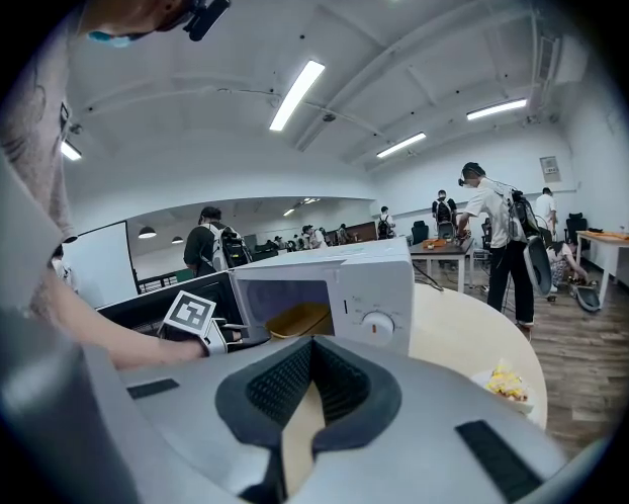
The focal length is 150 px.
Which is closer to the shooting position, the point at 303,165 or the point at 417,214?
the point at 303,165

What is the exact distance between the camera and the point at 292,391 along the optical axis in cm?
7.4

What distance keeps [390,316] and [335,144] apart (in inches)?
169.51

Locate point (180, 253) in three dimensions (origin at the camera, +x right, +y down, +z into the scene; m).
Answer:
(-3.633, 0.002, 3.376)

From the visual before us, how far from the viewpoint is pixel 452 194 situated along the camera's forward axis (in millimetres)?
2978

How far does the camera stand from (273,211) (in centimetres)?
457.5

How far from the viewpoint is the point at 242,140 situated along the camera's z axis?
2.600 meters

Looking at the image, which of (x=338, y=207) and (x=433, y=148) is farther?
(x=338, y=207)

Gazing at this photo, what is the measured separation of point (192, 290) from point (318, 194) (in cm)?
369.1

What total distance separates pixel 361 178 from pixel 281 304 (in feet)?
16.223

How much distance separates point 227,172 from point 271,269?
316.2 cm

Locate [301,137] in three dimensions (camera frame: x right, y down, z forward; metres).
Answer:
(-0.279, -2.515, 2.916)

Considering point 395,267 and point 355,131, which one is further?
point 355,131

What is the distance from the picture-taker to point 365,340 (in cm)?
16.8

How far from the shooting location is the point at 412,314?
141 mm

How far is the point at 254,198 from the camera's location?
2899 millimetres

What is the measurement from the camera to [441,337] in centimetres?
28.1
